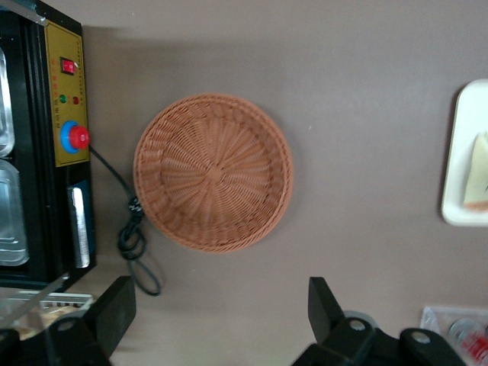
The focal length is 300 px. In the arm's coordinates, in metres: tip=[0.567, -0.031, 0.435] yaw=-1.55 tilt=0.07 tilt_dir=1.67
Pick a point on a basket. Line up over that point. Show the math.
Basket: pixel (214, 167)
Where the gripper would land: (254, 177)
Error right in the picture ≈ -0.077 m
Error up in the picture ≈ 0.019 m
Picture right, in the arm's axes = (cos(yaw), sin(yaw)) = (cos(-1.55), sin(-1.55)) = (0.021, -1.000)
Picture up, in the arm's axes = (-sin(yaw), cos(yaw)) = (1.000, 0.021)
Move = error right × picture right + error up × picture up = -0.077 × (0.021, -1.000) + 0.019 × (1.000, 0.021) = (0.017, 0.077) m
Target = tip + move = (0.567, -0.031) + (0.017, 0.077) = (0.584, 0.046) m
Distance to move = √(0.017² + 0.077²) = 0.079 m
Lined up before the move (within 0.02 m)? 0.079 ≥ 0.02, so no
